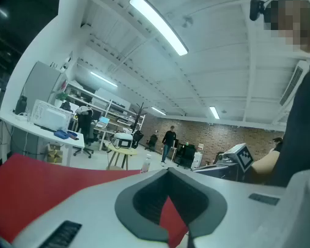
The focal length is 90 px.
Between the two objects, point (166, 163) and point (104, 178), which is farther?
point (166, 163)

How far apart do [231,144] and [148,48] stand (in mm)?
4826

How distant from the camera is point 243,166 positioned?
167mm

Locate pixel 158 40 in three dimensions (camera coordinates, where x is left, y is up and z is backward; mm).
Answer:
(-25, 1742, -1535)

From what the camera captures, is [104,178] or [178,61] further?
[178,61]

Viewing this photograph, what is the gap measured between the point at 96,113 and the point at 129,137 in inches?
96.64

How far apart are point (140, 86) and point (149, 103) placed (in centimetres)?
169.0

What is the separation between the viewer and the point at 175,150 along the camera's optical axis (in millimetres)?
4862

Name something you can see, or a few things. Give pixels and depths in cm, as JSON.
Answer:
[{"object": "small bottle", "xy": [146, 164], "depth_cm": 72.0}]

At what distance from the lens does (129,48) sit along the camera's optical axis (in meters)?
1.949

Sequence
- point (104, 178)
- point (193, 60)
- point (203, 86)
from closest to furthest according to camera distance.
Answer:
point (104, 178) < point (193, 60) < point (203, 86)

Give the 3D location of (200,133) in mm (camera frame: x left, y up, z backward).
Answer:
(-2375, -522, -4484)

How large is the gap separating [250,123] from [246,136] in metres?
0.628

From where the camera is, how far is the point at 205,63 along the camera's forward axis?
167.8cm

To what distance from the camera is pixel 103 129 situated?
3.079m

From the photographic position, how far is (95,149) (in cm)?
283.2

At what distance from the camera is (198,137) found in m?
4.491

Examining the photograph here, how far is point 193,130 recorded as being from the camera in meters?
4.778
